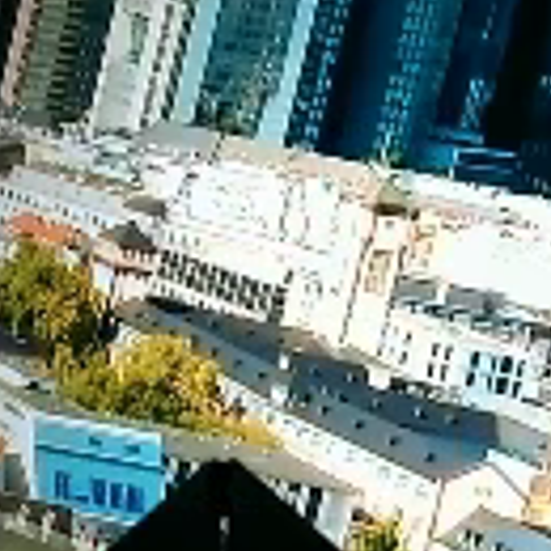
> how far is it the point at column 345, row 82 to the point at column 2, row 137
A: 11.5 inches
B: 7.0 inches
B
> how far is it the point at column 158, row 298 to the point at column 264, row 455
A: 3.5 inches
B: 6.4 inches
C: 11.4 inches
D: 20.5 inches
A
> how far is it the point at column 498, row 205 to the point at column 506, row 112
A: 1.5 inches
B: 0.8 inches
A
